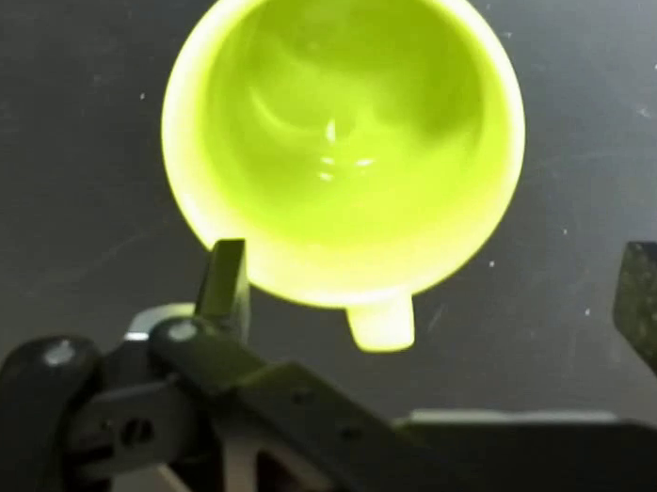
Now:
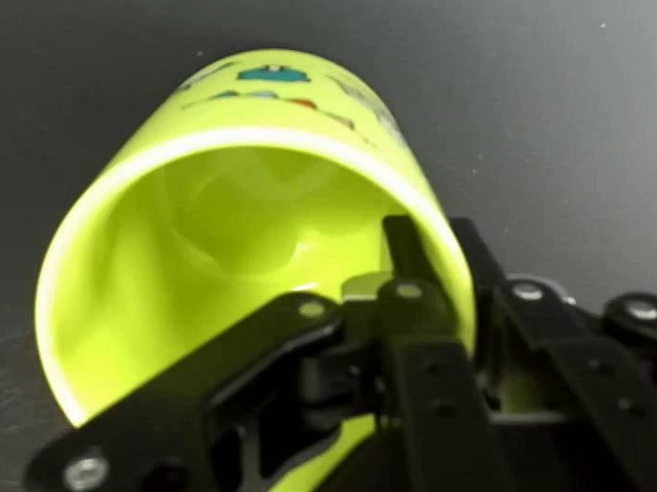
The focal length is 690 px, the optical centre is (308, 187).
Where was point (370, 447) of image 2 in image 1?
on the gripper
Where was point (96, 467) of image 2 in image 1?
on the gripper
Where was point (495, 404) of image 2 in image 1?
on the gripper
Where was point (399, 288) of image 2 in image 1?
on the gripper
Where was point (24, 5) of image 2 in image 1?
out of view
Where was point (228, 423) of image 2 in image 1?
on the gripper
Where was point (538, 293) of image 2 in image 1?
on the gripper
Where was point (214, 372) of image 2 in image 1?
on the gripper
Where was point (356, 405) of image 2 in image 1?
on the gripper
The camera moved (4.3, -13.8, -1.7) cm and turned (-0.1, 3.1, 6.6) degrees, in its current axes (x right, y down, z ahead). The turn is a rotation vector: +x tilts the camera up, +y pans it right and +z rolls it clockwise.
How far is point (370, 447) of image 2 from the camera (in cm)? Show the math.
Same point in image 1: it moves with the camera, so can't triangulate
Estimated depth ≈ 9.1 cm
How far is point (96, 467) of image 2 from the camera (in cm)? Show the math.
Same point in image 1: it moves with the camera, so can't triangulate
Estimated depth ≈ 8.4 cm
